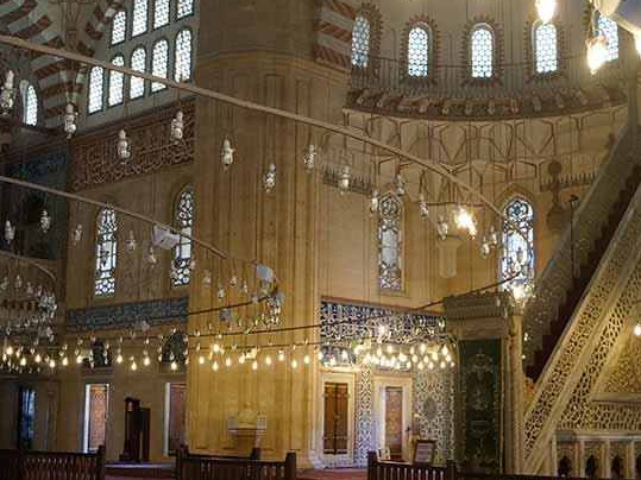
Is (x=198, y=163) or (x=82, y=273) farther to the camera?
(x=82, y=273)

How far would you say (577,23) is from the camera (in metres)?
19.1

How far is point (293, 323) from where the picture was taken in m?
14.2

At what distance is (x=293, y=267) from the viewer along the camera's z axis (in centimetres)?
1423

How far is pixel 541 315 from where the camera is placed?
882 cm

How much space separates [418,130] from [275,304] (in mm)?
6821

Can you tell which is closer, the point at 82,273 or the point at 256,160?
the point at 256,160

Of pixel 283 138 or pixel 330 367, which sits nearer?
pixel 283 138

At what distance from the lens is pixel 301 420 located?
1417 centimetres

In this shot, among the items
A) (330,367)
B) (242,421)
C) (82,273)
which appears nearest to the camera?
(242,421)

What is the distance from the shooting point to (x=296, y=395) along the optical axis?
1405 centimetres

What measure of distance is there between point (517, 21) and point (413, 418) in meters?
7.37

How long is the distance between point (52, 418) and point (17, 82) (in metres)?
6.80

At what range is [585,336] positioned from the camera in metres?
8.58

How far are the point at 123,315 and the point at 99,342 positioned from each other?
690mm

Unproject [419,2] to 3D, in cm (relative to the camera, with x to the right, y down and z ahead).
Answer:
(181, -435, 1990)

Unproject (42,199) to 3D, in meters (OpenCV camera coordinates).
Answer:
(-5.53, -0.81, 21.70)

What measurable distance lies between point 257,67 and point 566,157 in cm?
677

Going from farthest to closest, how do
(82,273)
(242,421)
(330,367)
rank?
1. (82,273)
2. (330,367)
3. (242,421)

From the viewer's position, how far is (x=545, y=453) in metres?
7.93

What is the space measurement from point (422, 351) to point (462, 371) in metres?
10.6

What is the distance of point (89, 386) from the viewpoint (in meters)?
20.4

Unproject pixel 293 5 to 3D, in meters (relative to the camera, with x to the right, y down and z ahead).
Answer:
(-0.36, -3.11, 14.43)
